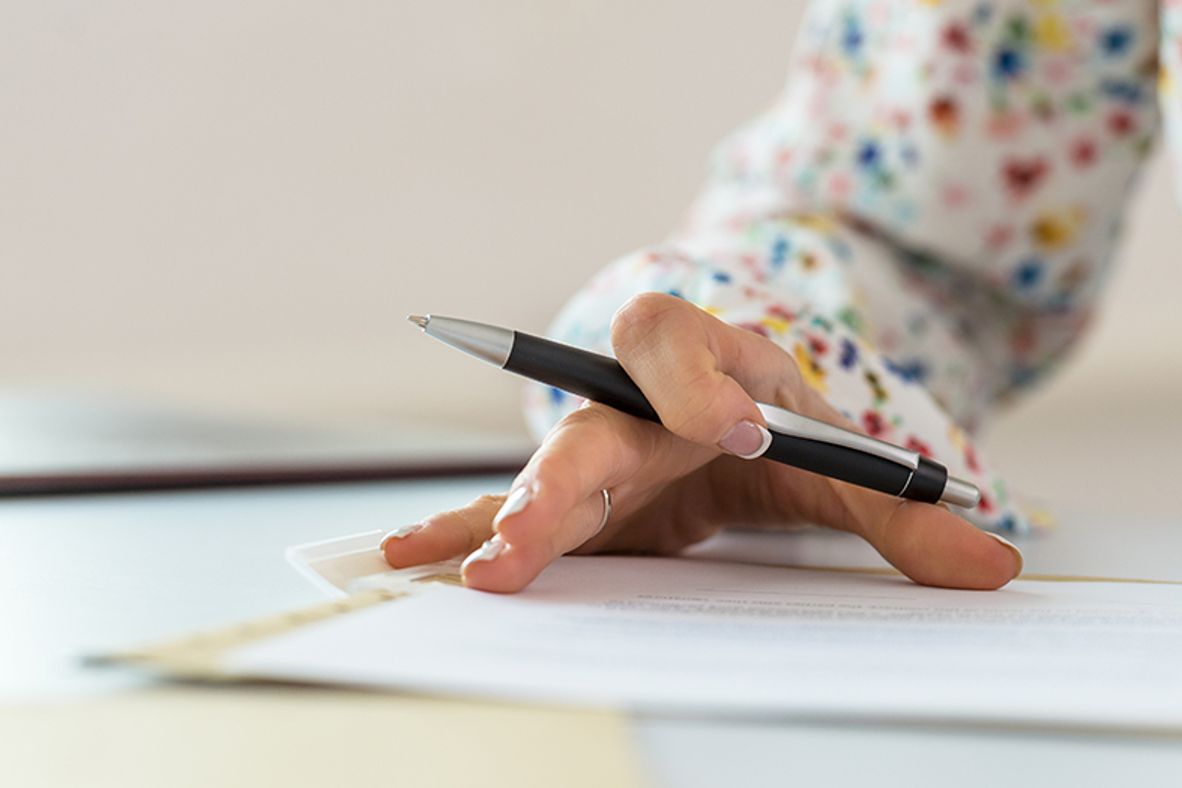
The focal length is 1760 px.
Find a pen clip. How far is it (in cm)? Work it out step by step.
Location: (834, 436)
Edge pixels: (757, 404), (916, 460)
Span in pixels = √((916 − 757)² + (460 − 404)²) = 169 px
True span ≈ 4.4 cm
Depth = focal length × true span ÷ span in pixels = 1760 × 4.4 ÷ 169 = 45.8 cm
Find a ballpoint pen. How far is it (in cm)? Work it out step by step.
Location: (784, 424)
Edge pixels: (410, 320), (978, 499)
Span in pixels = √((978 − 410)² + (499 − 320)²) = 596 px
True span ≈ 15.2 cm
Depth = focal length × true span ÷ span in pixels = 1760 × 15.2 ÷ 596 = 44.9 cm
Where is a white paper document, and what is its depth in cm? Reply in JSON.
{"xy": [867, 649], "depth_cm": 36.0}
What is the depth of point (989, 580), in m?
0.442
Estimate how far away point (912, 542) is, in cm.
45.6
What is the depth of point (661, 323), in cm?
44.4
